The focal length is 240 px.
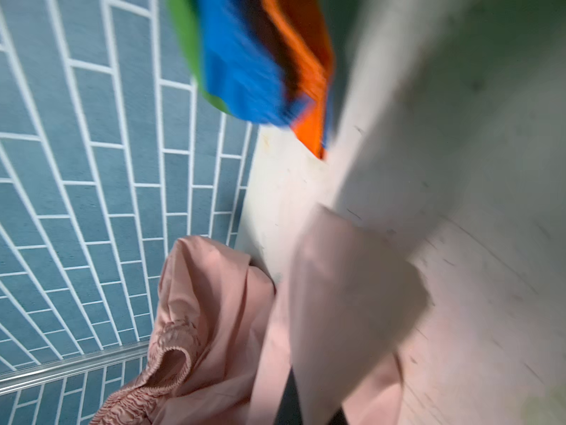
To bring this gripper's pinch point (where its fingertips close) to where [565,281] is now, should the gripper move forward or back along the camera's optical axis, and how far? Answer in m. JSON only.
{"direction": "back", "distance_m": 0.018}

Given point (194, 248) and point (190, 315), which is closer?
point (190, 315)

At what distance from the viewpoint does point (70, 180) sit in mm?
370

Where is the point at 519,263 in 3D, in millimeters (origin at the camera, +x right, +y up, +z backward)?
(95, -19, -87)

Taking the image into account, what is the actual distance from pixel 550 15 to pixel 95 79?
390 millimetres

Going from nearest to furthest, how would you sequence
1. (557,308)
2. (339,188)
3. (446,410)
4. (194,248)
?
(557,308)
(446,410)
(339,188)
(194,248)

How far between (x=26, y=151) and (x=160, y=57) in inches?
7.89

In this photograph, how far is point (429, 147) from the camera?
12.1 centimetres

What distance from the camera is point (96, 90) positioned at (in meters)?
0.309

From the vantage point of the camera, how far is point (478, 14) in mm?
100

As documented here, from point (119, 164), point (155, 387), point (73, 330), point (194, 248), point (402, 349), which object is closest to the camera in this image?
point (402, 349)

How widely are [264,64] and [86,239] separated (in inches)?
18.84

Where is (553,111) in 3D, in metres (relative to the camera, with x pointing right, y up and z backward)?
(0.098, 0.034, -0.078)

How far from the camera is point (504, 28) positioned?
0.298 feet

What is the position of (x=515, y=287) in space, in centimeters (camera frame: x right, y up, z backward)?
(9.5, -2.9, -8.8)

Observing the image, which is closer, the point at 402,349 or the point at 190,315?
the point at 402,349

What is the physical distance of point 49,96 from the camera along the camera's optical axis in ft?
0.988

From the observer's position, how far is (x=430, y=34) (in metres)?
0.119

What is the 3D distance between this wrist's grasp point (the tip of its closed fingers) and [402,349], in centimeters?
8.4

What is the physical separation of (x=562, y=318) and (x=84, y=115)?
448mm

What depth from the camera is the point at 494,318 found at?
3.73 inches

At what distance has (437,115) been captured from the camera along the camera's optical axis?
11.7 cm

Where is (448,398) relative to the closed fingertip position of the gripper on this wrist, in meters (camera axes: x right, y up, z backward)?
(0.077, -0.037, -0.020)

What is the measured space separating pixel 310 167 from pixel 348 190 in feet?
0.209

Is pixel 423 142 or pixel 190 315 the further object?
pixel 190 315

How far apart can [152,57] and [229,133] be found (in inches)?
4.98

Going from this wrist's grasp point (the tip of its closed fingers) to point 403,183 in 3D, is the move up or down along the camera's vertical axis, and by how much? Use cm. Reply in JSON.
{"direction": "up", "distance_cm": 6.9}
